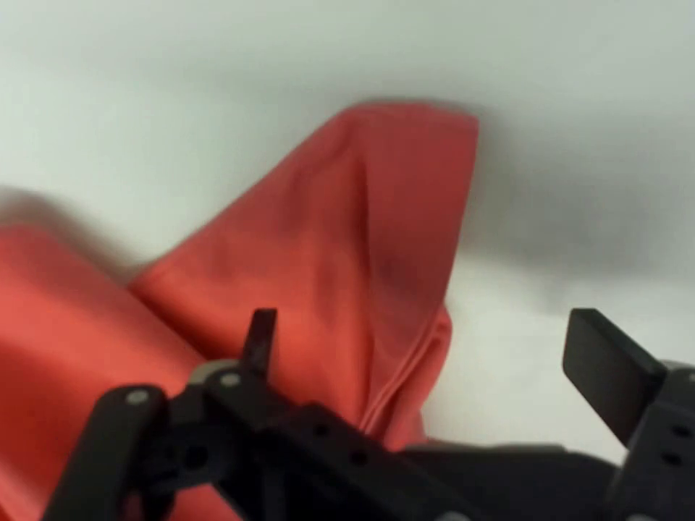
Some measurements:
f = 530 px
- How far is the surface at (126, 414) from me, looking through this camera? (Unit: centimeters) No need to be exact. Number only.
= 10
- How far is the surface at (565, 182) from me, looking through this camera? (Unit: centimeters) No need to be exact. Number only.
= 16
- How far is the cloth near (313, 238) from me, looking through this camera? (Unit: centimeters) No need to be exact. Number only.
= 17
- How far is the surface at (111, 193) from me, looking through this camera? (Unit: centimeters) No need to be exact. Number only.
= 17
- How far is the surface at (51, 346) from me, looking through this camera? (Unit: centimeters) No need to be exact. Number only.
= 17
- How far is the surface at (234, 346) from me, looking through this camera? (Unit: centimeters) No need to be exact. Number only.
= 19
